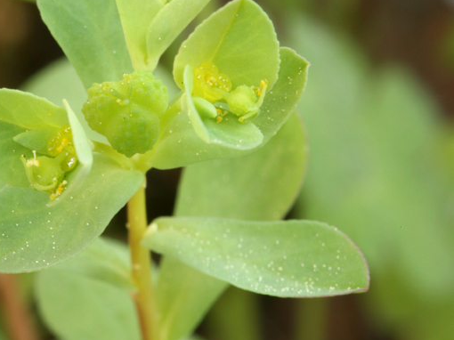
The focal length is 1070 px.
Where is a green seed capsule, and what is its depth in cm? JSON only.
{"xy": [127, 111], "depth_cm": 4.2}
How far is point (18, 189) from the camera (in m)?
0.044
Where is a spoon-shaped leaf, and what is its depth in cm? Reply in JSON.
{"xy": [264, 255], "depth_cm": 4.5}
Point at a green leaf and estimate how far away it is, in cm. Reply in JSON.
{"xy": [228, 200], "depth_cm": 5.3}
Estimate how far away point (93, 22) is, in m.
0.046
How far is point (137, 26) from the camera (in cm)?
4.3
